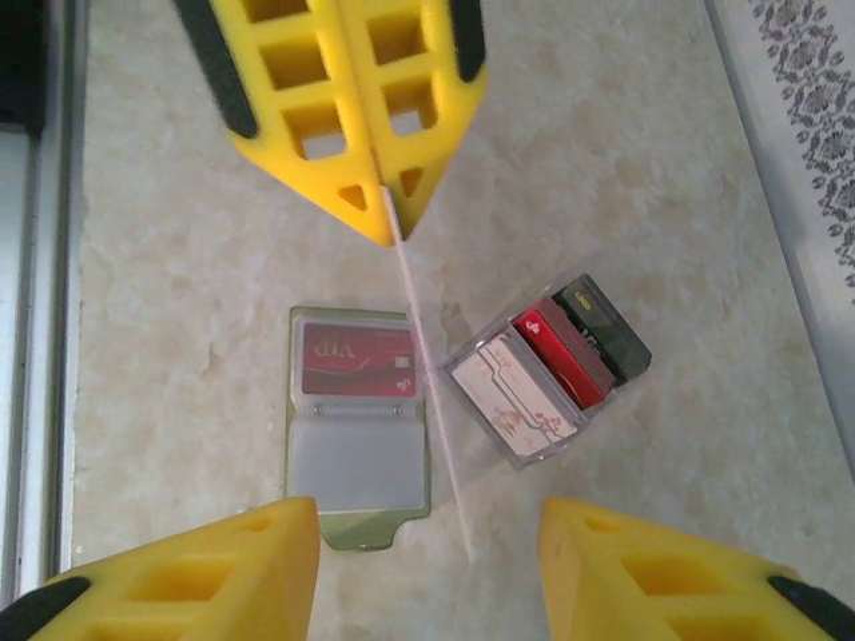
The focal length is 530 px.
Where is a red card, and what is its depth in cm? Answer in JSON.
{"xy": [349, 359], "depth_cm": 39.4}
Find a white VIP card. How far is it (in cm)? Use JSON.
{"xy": [505, 386], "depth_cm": 40.1}
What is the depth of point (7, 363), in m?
0.33
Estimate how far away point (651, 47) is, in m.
0.63
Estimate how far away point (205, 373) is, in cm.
36.9
